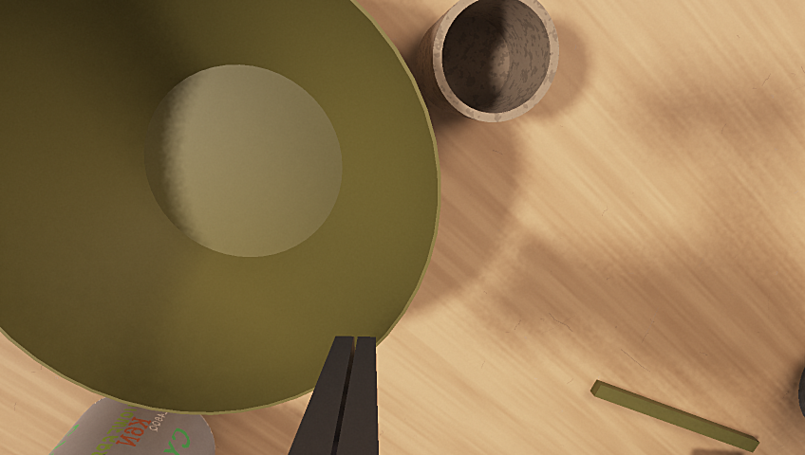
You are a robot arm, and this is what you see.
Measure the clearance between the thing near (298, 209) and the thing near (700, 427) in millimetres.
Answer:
162
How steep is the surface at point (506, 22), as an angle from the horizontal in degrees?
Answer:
90
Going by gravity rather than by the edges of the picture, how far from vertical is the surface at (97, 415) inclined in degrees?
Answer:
0
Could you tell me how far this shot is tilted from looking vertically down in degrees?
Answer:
17
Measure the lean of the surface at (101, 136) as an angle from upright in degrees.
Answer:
32
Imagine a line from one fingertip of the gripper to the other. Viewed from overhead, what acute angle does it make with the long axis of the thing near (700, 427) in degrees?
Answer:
23
